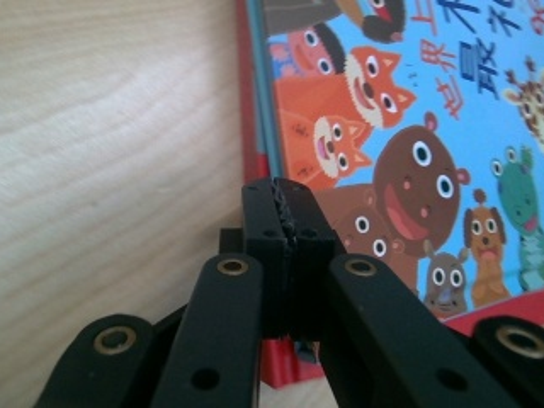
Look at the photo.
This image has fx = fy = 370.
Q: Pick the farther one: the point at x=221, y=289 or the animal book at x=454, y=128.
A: The animal book at x=454, y=128 is the farther one.
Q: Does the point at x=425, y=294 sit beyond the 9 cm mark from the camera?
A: Yes
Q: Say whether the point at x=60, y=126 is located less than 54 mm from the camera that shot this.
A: No
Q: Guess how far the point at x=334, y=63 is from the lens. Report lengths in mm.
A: Looks like 136 mm.
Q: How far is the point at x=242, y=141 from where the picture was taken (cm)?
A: 13 cm or so.
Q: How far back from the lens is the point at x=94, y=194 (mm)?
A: Approximately 99 mm.
